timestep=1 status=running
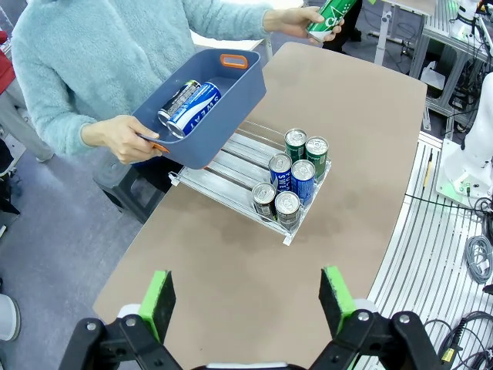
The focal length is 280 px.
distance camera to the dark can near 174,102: 23 inches.
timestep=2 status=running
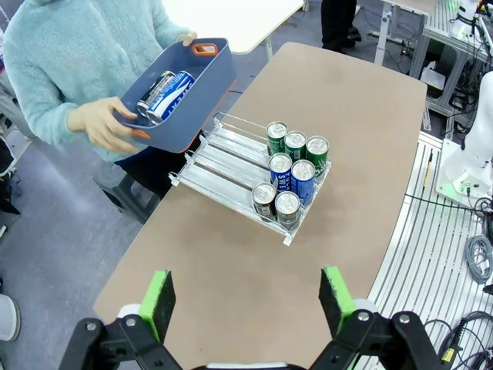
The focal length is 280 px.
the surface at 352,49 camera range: 92 inches.
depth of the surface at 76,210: 74 inches.
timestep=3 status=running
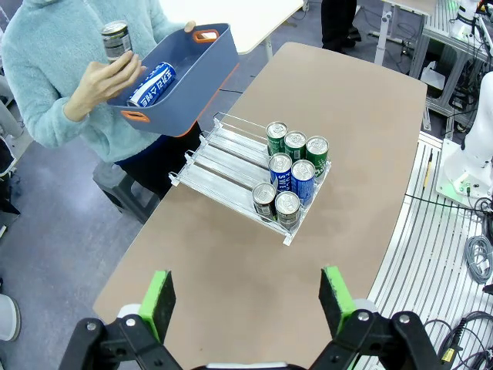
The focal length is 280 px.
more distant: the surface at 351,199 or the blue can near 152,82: The surface at 351,199.
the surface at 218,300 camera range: 24 inches.
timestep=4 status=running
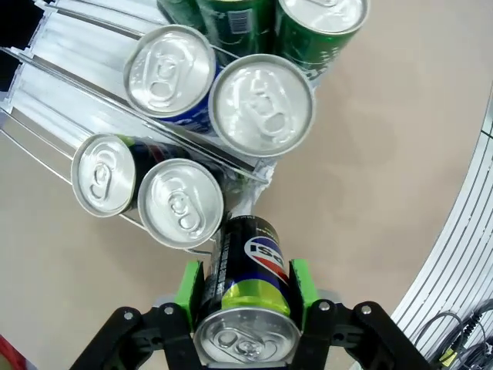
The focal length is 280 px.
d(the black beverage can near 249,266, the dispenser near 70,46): 13 inches.
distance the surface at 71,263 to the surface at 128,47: 11 inches.
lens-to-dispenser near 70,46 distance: 10 inches.
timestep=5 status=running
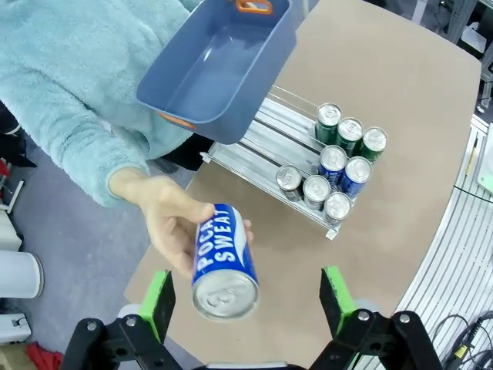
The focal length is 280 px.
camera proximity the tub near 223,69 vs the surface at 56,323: The tub near 223,69.
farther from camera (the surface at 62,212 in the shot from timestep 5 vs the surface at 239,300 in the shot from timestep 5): The surface at 62,212 in the shot from timestep 5.
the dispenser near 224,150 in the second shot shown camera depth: 32 inches.
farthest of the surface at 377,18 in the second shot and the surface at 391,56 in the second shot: The surface at 377,18 in the second shot.
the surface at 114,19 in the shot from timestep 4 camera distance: 10 inches.
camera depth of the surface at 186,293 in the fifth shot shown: 25 inches.
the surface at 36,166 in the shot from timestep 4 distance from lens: 11 inches.
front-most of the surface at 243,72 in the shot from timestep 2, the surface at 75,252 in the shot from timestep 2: The surface at 75,252 in the shot from timestep 2.
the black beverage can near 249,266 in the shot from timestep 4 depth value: 5 inches.
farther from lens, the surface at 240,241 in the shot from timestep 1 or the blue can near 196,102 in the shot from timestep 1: The surface at 240,241 in the shot from timestep 1.
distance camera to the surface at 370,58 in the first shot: 89 inches.
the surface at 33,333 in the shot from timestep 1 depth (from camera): 55 inches.
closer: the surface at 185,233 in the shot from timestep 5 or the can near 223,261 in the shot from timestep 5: The can near 223,261 in the shot from timestep 5.
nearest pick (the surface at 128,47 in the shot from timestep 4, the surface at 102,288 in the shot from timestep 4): The surface at 128,47 in the shot from timestep 4.
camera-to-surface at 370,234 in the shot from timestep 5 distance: 23 inches.
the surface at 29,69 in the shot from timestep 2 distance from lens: 18 inches.
